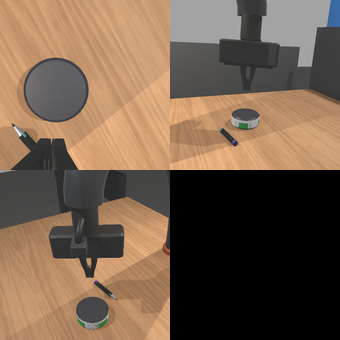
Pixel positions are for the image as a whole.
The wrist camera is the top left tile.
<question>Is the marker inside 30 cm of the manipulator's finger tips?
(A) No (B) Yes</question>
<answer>B</answer>
